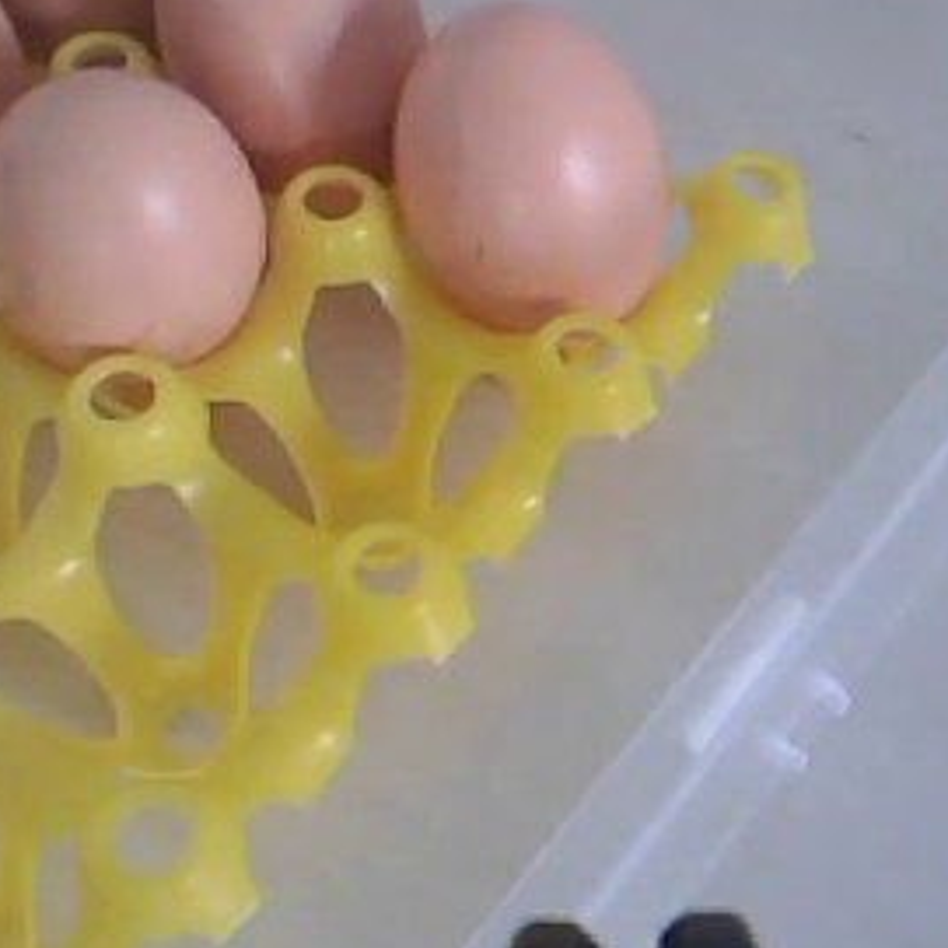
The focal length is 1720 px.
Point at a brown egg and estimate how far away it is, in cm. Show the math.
Position in the image: (533, 197)
Edge pixels: (501, 4), (553, 314)
Span in the image = √((553 − 501)² + (314 − 4)²) = 314 px
Real span ≈ 4.8 cm
Distance from the camera = focal length × real span / span in the image = 1720 × 4.8 / 314 = 26.3 cm
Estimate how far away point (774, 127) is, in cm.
34.9
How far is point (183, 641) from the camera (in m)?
0.282
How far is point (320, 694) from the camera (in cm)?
24.4
